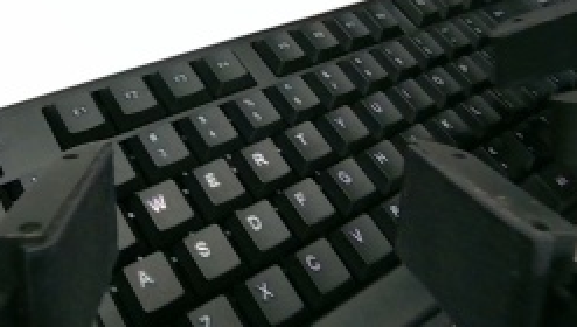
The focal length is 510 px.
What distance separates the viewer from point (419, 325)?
0.527 ft

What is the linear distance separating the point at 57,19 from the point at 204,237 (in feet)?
0.404

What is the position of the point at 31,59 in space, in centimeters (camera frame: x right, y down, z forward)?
(-10.1, -4.1, 18.5)

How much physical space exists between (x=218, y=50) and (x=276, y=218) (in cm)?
7.3

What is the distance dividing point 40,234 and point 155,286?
74 mm

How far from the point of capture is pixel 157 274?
0.136 metres

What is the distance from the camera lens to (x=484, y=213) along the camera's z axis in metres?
0.081

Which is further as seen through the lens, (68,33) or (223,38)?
(223,38)

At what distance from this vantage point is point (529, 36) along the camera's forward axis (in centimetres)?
18.6

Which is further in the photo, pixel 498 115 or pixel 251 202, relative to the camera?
pixel 498 115

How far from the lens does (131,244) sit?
0.453 ft

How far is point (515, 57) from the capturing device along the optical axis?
0.624 feet

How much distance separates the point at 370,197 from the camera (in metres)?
0.176

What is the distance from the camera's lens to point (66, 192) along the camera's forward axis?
2.93 inches

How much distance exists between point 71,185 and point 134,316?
66mm

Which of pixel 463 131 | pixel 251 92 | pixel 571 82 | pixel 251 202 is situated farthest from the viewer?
pixel 571 82

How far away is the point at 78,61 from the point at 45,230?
14.7cm

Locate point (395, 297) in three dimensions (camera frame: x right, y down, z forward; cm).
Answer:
(3.1, 4.0, 16.0)

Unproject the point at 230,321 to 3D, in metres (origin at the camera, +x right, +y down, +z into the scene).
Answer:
(-0.016, 0.042, 0.137)

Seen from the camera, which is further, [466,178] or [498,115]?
[498,115]

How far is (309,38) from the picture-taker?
207 millimetres

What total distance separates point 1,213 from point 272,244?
77 millimetres

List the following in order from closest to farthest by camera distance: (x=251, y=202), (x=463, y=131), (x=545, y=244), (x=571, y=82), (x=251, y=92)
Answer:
(x=545, y=244) → (x=251, y=202) → (x=251, y=92) → (x=463, y=131) → (x=571, y=82)
